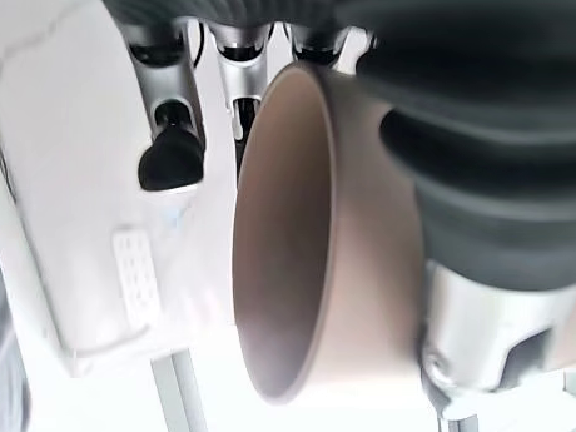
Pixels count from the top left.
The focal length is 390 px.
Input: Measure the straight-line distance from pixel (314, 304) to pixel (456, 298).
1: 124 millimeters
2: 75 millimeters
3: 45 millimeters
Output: 2
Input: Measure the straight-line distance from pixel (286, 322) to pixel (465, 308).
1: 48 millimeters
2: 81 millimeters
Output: 2
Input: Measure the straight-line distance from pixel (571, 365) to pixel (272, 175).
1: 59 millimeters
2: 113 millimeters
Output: 2
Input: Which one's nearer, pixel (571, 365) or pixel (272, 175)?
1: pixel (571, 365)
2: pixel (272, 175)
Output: 1
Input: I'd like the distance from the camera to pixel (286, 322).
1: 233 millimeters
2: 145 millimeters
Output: 2
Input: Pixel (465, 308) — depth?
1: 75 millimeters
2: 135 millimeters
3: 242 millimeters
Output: 1
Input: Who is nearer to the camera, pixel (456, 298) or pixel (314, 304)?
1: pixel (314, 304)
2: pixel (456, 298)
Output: 2
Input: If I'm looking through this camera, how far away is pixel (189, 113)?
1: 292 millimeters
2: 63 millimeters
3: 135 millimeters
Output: 3
